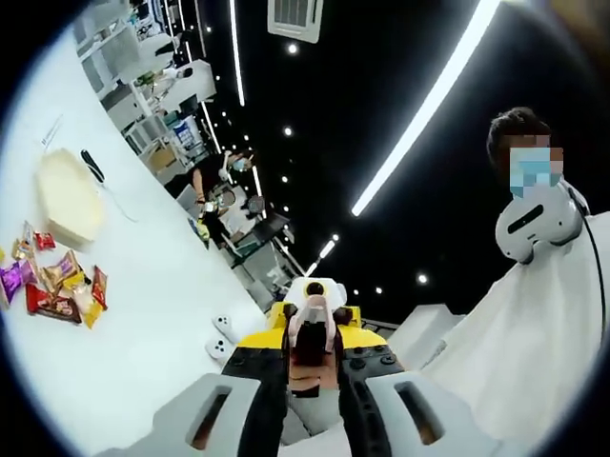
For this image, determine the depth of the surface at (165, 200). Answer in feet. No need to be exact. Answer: 3
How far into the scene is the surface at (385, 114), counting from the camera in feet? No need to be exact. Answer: 7
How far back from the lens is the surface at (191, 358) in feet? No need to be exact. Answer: 1
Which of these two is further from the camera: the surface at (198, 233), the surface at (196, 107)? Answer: surface at (196, 107)
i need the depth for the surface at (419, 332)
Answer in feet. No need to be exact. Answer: 7
